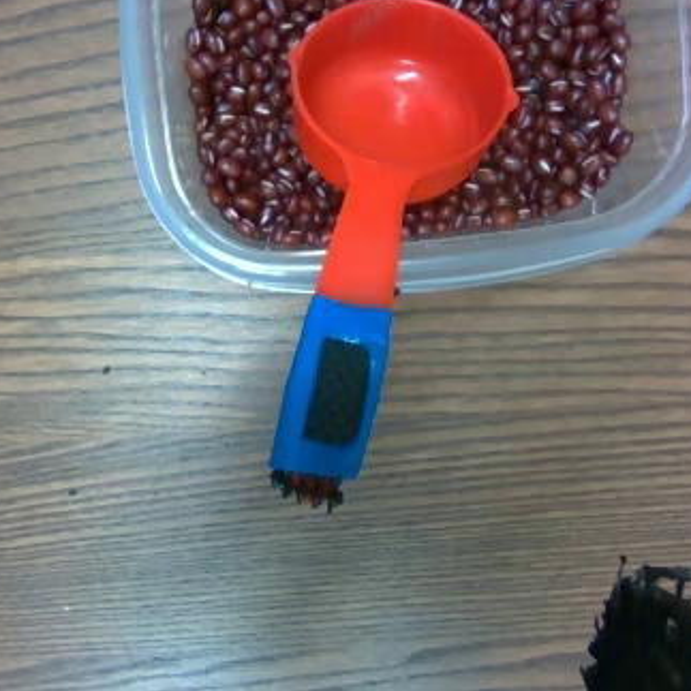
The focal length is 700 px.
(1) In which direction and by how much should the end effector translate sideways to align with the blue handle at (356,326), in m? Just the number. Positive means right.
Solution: +0.022
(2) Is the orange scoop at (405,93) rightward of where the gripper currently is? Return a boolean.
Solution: true
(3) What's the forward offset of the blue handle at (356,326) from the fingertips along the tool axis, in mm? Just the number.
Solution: 93
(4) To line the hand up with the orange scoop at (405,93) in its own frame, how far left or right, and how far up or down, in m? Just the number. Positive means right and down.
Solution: [+0.044, -0.056]
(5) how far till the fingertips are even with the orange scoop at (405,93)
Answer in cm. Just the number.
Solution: 17.0
